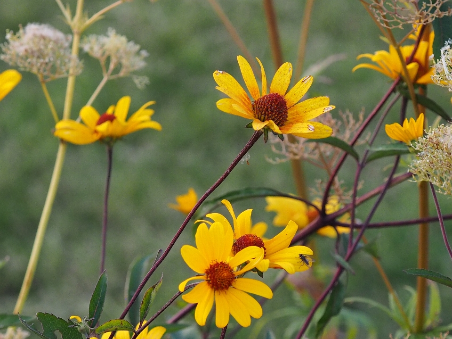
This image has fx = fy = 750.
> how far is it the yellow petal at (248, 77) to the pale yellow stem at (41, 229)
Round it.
About 6 inches
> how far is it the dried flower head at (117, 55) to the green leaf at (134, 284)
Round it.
About 6 inches
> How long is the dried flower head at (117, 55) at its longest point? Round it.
About 2 inches
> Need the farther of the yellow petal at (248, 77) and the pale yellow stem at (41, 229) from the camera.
The pale yellow stem
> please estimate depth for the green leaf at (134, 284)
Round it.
About 16 inches
